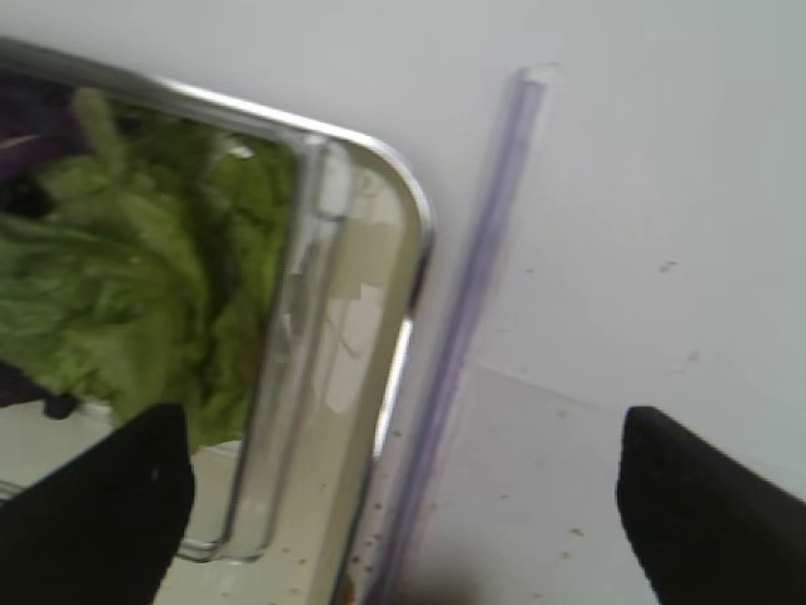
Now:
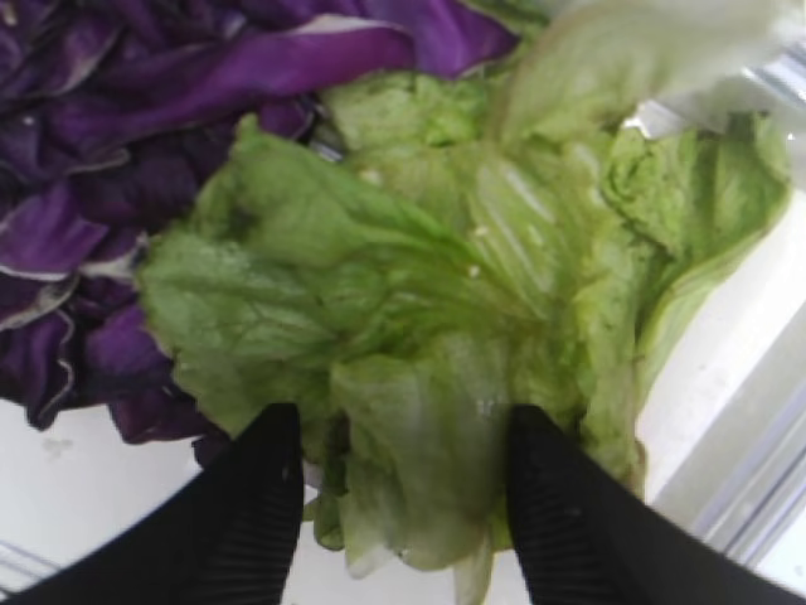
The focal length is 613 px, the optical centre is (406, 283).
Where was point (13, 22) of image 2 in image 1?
out of view
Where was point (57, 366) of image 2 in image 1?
out of view
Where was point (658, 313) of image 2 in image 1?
[262, 262]
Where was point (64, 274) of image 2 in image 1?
out of view
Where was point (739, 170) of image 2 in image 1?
[276, 167]
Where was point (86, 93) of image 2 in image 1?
out of view
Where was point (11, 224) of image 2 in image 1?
out of view
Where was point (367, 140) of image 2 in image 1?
[63, 198]
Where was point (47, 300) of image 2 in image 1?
out of view
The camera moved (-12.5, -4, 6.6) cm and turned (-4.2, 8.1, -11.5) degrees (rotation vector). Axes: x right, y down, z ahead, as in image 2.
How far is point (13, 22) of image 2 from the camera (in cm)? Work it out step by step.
In image 1: out of view, so can't triangulate
Depth by eye ≈ 11.2 cm
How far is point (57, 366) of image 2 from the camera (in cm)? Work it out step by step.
In image 1: out of view, so can't triangulate
Depth by eye ≈ 13.0 cm
